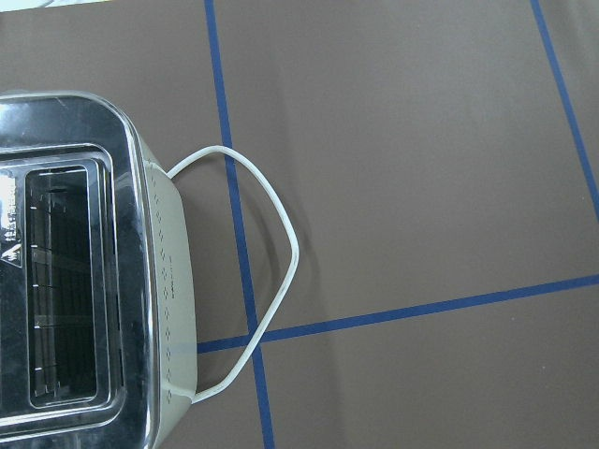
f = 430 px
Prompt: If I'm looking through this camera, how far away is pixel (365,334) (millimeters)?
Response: 444 millimeters.

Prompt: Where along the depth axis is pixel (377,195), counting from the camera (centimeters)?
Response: 47.4 centimeters.

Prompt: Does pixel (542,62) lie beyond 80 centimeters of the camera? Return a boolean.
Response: False

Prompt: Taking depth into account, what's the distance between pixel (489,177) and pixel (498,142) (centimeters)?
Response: 4.4 centimeters.

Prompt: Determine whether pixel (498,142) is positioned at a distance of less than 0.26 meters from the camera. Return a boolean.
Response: False

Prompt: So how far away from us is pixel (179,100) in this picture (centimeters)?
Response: 48.0 centimeters.

